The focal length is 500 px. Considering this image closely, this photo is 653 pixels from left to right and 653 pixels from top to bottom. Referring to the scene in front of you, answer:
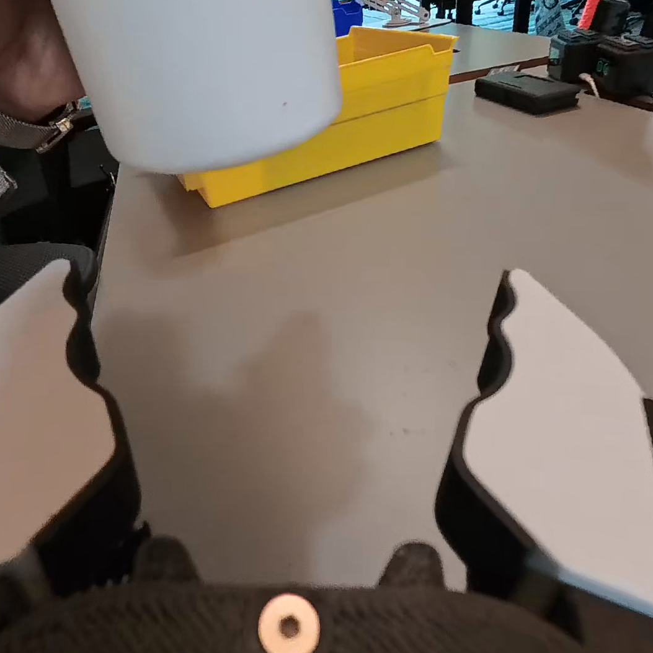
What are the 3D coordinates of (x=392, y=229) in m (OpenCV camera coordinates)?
(0.050, -0.080, 0.399)

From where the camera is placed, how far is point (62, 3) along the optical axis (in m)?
0.103

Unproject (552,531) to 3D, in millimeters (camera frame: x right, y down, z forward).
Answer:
(28, 26, 69)

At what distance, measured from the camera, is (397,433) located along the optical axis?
0.244 m

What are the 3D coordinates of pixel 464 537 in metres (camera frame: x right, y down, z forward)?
(0.020, 0.030, 0.078)

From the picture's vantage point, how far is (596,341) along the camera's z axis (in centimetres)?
10.2

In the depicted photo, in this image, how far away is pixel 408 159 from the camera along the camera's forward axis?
20.18 inches

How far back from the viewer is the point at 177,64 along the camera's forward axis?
10.3cm

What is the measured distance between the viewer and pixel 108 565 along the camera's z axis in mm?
200

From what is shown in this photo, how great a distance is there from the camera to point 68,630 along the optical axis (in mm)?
51

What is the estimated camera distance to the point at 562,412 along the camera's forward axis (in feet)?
0.284

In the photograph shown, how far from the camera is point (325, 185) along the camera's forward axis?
0.479 metres
